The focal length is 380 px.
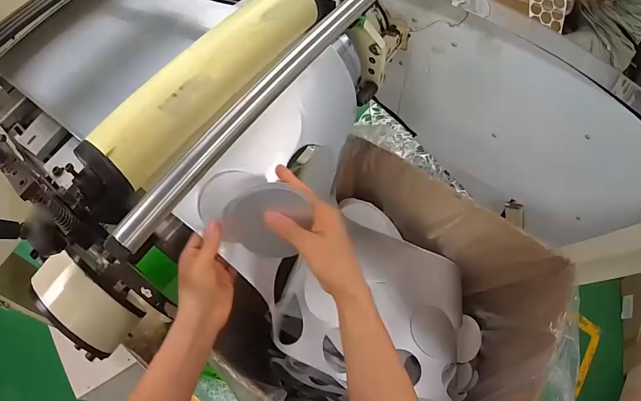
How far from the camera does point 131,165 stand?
1.209ft

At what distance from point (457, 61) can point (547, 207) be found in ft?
1.347

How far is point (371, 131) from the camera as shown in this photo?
1.513 meters

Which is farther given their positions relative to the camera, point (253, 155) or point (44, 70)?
point (44, 70)

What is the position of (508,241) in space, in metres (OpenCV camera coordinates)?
(0.381, 0.078, 0.700)

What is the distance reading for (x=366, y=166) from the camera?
0.856 meters

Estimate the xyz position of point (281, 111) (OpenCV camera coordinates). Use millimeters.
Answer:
(-48, -113, 477)

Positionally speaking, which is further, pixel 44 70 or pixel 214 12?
pixel 214 12

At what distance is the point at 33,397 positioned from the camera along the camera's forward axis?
1646mm

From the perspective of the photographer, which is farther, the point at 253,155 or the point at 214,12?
the point at 214,12

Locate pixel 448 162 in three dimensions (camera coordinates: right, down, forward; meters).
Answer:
(0.302, -0.088, 0.859)

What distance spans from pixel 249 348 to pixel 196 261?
0.457 m

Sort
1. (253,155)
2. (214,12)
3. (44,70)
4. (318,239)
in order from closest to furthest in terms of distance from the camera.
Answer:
(318,239), (253,155), (44,70), (214,12)

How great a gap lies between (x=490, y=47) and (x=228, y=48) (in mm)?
459

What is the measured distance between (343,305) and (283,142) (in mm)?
215

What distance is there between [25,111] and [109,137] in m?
0.377

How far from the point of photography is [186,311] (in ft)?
1.175

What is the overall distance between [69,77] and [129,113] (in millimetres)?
253

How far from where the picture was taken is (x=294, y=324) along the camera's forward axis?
2.061 feet

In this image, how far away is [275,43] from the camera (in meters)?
0.449

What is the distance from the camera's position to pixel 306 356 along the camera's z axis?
584 millimetres

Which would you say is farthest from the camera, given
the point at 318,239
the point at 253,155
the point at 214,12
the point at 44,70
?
the point at 214,12

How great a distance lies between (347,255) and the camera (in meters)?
0.373
